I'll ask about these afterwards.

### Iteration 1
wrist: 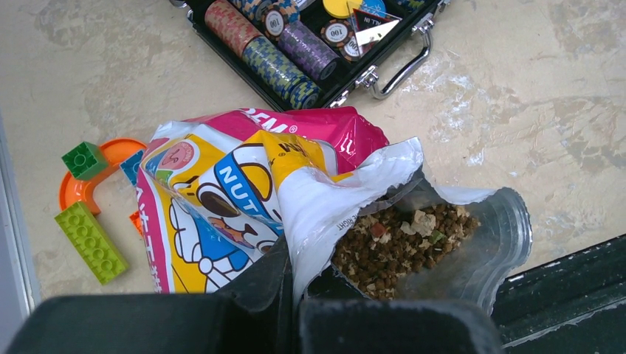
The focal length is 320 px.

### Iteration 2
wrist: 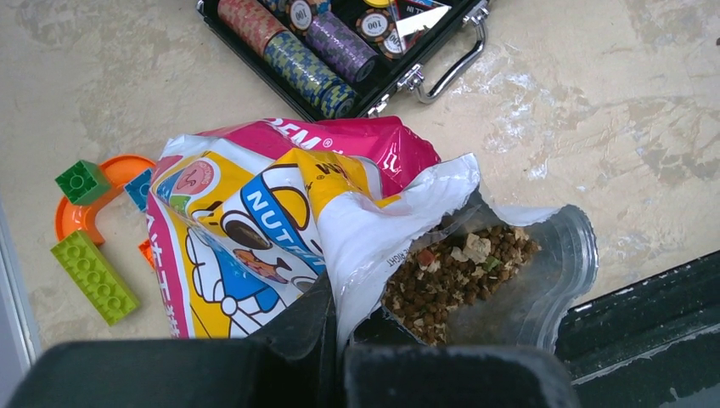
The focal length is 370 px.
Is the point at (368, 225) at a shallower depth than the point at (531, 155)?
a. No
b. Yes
b

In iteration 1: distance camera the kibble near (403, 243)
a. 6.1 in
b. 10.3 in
b

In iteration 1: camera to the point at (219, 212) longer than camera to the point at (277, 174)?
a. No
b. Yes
b

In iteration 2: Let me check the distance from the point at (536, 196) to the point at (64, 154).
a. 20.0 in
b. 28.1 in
a

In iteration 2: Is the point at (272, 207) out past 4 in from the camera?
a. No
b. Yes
b

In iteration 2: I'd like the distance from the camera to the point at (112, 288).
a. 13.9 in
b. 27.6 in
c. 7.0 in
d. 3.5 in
a

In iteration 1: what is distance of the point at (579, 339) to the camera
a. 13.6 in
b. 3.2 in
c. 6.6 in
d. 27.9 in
a

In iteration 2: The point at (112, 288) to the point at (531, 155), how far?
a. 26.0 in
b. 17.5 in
b

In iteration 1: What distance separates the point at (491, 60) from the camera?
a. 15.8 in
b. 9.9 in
a

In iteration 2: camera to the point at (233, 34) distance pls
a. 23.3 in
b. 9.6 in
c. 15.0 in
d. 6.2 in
c

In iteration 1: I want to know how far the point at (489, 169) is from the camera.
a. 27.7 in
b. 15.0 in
b

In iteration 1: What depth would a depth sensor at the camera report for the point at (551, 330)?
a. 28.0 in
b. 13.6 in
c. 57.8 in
b

